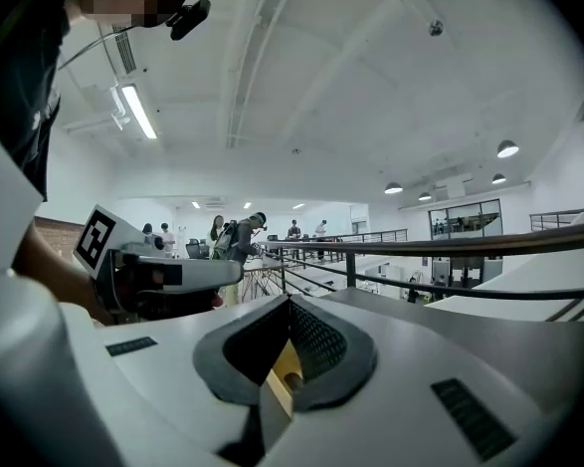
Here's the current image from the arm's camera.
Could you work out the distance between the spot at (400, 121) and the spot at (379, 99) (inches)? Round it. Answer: 39 inches
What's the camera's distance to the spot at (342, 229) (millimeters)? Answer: 5961 millimeters
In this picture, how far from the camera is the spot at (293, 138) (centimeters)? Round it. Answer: 350 centimeters
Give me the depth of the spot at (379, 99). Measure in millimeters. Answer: 2117 millimeters
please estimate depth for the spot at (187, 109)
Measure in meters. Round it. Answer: 1.96 meters
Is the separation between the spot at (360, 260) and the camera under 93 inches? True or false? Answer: False
